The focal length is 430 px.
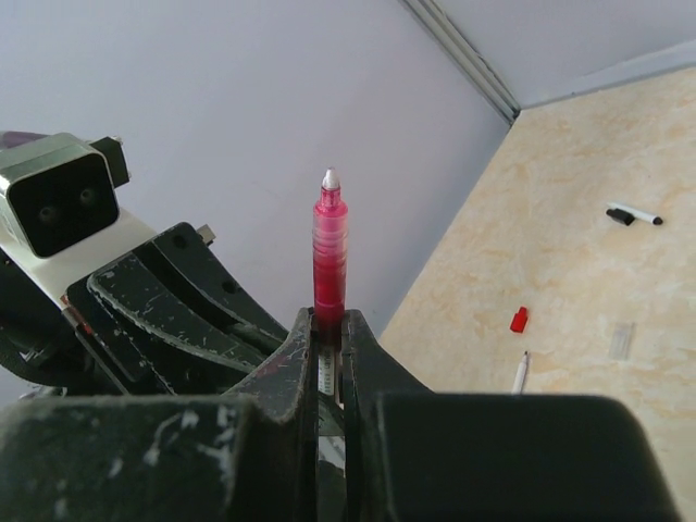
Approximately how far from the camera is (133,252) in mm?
188

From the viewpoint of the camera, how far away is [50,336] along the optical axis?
0.240 m

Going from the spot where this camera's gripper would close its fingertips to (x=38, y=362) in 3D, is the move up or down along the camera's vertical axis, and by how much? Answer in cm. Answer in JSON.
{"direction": "down", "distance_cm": 3.8}

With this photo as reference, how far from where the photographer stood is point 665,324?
413 mm

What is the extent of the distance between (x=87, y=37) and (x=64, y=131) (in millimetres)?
138

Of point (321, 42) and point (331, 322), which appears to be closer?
point (331, 322)

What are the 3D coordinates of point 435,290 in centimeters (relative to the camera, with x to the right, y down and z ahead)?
(15.0, 4.5, 73.2)

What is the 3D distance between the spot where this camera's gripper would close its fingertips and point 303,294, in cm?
63.8

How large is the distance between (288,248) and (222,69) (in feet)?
1.026

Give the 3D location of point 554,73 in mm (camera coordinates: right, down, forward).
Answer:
(379, -351, 774)

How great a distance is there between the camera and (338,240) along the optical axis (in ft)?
0.377

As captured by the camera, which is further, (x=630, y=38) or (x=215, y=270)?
(x=630, y=38)

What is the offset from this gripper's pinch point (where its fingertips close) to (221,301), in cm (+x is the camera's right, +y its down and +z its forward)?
(-5.2, -0.4, 3.9)

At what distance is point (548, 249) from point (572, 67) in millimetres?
376

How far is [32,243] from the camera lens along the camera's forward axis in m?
0.180

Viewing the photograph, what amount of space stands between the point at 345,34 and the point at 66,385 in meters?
0.713

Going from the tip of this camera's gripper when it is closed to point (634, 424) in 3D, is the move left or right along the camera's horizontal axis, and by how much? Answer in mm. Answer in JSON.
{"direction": "right", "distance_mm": 27}

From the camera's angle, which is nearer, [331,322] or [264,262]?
[331,322]

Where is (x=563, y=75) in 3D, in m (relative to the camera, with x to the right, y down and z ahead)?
(0.392, -0.343, 0.766)

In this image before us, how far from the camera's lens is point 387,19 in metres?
0.784

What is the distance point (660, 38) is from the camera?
0.606 meters

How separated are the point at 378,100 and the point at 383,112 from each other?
23mm

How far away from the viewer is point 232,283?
7.82 inches

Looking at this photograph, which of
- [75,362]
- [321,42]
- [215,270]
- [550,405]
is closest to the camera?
[550,405]

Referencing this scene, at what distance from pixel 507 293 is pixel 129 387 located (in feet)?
1.724

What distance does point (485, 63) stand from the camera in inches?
33.36

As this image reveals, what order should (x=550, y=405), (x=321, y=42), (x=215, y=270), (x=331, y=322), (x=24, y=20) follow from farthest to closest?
1. (x=321, y=42)
2. (x=24, y=20)
3. (x=215, y=270)
4. (x=331, y=322)
5. (x=550, y=405)
